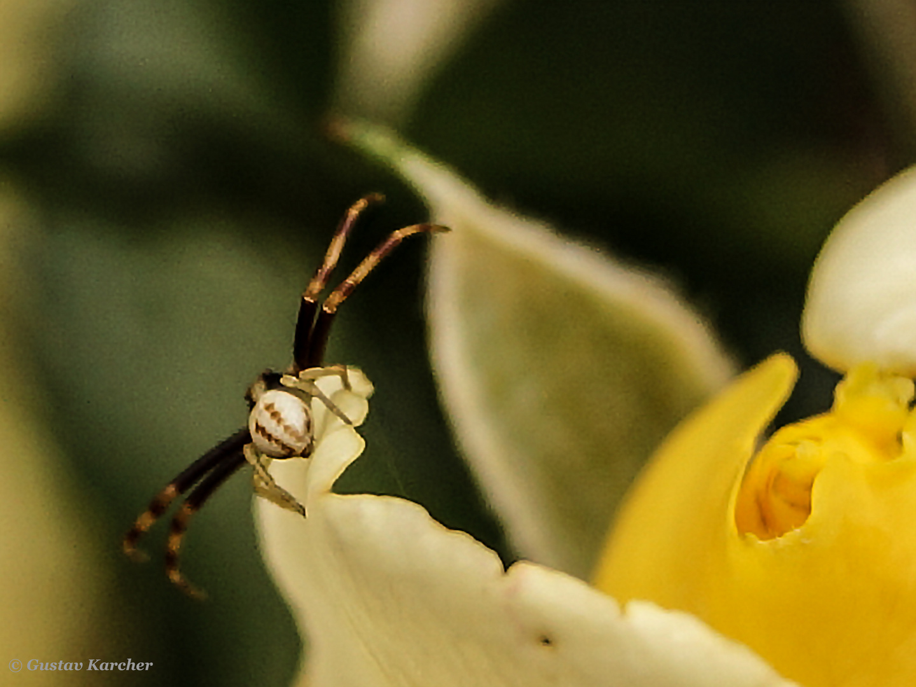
Input: Give me the range from the camera to the crab spider. Tell me briefly.
Output: The distance from the camera to the crab spider is 0.052 m.
Input: Give me the range from the camera to the spot at column 764, row 43. Tell me briefly.
Output: The distance from the camera to the spot at column 764, row 43 is 0.059 m.
Input: Give me the range from the camera to the spot at column 596, row 123. Tell me briefly.
Output: The distance from the camera to the spot at column 596, row 123 is 0.059 m.
Input: Give me the range from the camera to the spot at column 817, row 159. Tell me briefly.
Output: The distance from the camera to the spot at column 817, row 159 is 0.060 m.
Input: Give me the range from the camera to the spot at column 680, row 149. Tell me briefly.
Output: The distance from the camera to the spot at column 680, row 149 is 0.059 m.
